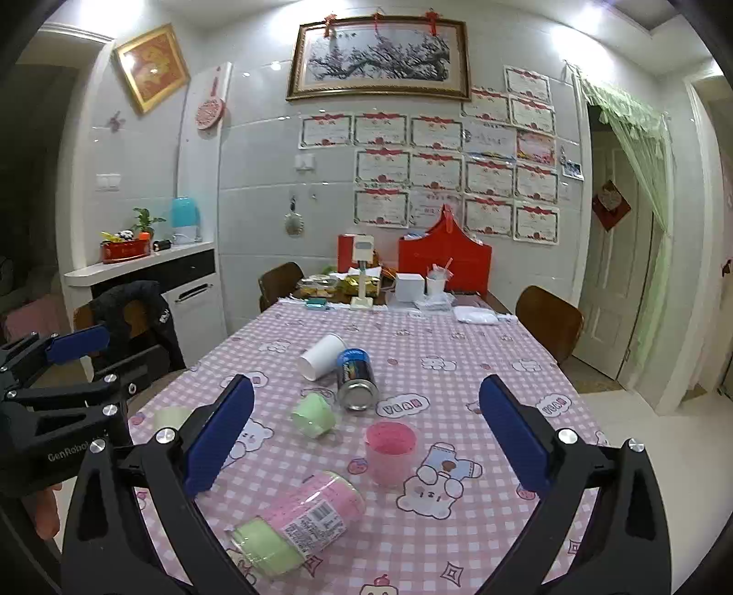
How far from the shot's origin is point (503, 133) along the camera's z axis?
113.8cm

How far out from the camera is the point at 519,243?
4.229 ft

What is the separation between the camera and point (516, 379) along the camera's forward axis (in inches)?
20.81

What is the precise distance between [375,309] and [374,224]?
60.9cm

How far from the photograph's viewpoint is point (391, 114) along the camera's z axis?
1203 mm

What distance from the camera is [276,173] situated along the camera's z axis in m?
1.373

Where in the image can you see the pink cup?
[391,451]

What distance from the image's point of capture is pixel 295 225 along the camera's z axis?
1441mm

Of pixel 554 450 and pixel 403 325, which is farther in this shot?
pixel 403 325

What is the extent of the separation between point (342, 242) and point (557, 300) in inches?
37.29

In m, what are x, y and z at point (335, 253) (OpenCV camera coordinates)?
(-0.153, -0.236, 1.453)

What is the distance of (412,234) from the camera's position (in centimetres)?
135.6

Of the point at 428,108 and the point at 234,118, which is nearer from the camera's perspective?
the point at 428,108

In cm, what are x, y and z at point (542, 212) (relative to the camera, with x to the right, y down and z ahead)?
(92.9, -45.6, 122.0)

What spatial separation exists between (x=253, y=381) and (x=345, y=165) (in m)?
1.168

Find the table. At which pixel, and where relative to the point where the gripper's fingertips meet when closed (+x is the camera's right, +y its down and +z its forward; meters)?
[458,366], offset (0.204, 0.112, 0.460)

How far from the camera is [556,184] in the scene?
1159mm

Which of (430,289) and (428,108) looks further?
(428,108)

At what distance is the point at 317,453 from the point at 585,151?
181.8cm
